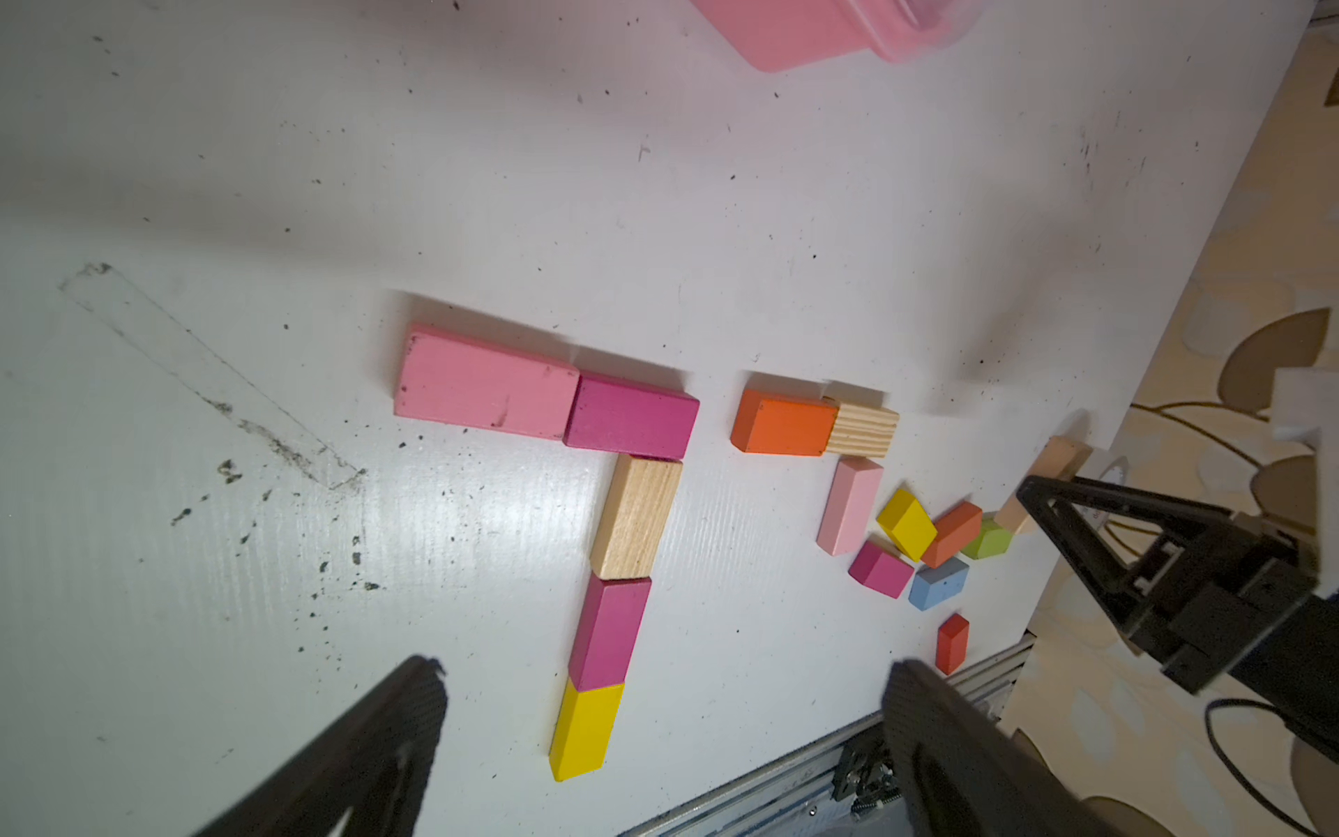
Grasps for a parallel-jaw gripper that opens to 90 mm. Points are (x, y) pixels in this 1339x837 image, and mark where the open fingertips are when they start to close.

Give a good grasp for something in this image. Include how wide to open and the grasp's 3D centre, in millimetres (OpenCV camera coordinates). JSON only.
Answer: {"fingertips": [[805, 467], [831, 376]], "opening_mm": 54, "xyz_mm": [90, 3, 280]}

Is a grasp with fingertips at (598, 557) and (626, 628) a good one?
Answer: No

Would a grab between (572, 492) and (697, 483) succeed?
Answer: Yes

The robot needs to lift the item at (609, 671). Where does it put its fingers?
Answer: [[568, 591], [656, 582]]

